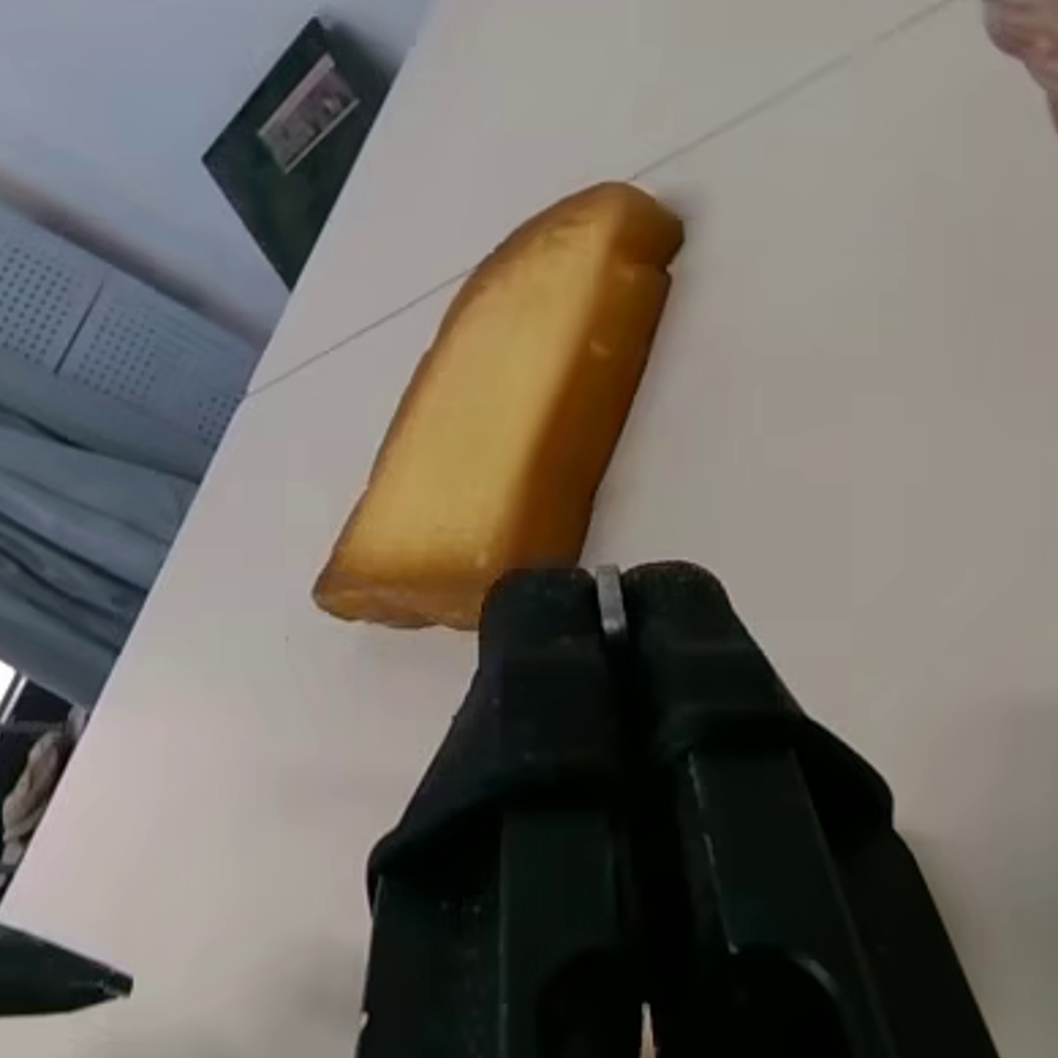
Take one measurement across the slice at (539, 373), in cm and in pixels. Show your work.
Actual span ≈ 13.9 cm
Edge pixels: (422, 625), (627, 186)
Apparent span = √((627 - 422)² + (625 - 186)²) = 485 px
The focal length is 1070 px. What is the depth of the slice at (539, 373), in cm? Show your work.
Depth = focal length · actual span / apparent span = 1070 · 13.9 / 485 = 30.7 cm
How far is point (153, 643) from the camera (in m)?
0.588
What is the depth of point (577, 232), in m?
0.319
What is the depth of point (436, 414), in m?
0.342
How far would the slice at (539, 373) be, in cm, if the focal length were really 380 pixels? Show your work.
Depth = focal length · actual span / apparent span = 380 · 13.9 / 485 = 10.9 cm
